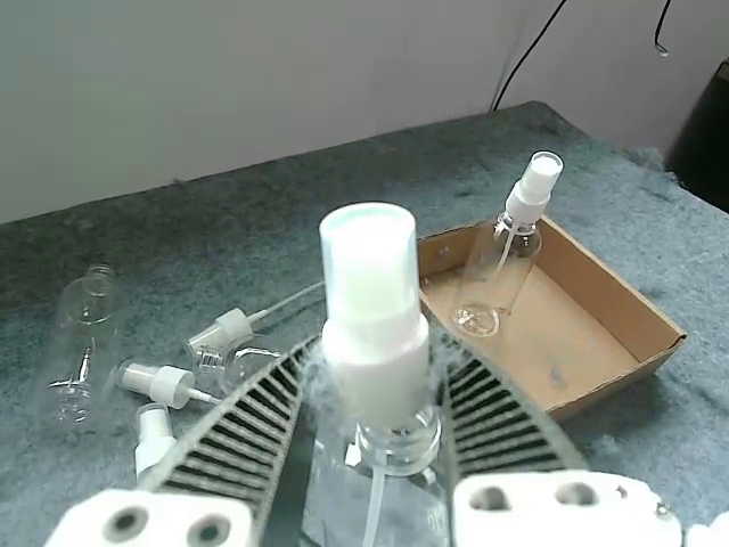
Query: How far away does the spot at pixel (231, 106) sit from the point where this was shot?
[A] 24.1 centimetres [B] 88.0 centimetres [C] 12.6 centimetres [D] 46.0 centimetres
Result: D
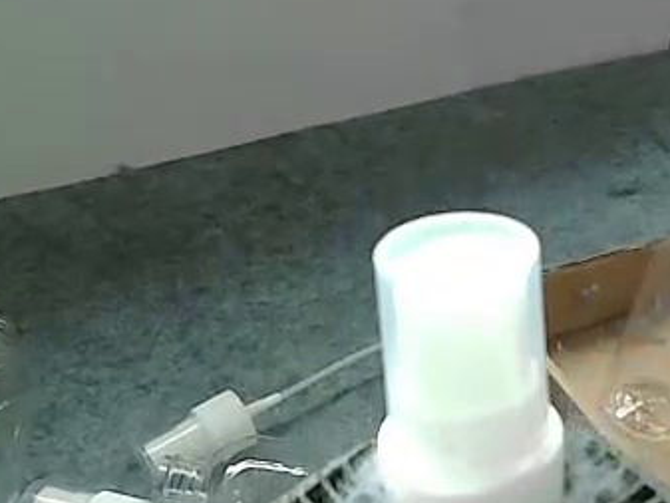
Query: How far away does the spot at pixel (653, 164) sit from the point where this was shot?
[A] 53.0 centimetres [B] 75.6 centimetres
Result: A
